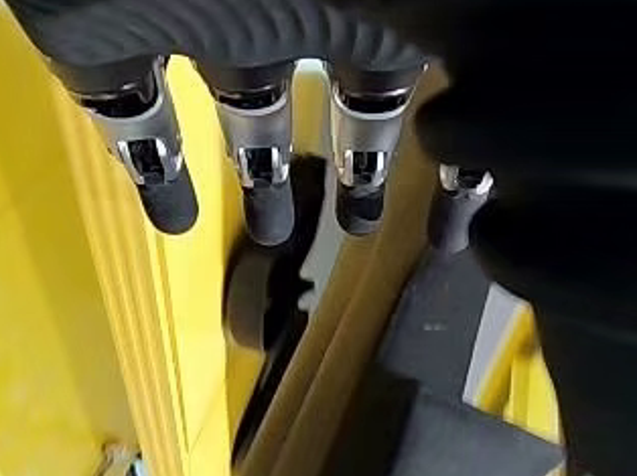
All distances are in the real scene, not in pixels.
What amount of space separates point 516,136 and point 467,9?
0.011 meters

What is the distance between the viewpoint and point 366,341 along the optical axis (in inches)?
5.58

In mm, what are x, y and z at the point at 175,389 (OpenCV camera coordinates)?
(-98, 103, 421)

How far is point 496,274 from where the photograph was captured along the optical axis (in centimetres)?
6.7

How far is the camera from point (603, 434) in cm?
6.3

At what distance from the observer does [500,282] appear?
68 millimetres

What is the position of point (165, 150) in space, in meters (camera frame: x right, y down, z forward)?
(-0.033, -0.018, 0.141)

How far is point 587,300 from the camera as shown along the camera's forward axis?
0.187 feet

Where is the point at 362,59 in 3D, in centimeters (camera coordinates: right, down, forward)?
(0.6, -2.6, 10.2)

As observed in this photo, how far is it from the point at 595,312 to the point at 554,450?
0.290 feet

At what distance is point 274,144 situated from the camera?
15.4cm

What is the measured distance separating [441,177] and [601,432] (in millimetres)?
92

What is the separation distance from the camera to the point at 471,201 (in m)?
0.145

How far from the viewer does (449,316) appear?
0.465 feet

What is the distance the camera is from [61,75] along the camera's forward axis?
0.110 m

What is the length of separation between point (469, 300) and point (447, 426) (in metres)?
0.032

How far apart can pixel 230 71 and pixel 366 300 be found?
5.8cm

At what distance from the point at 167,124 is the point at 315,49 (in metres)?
0.049
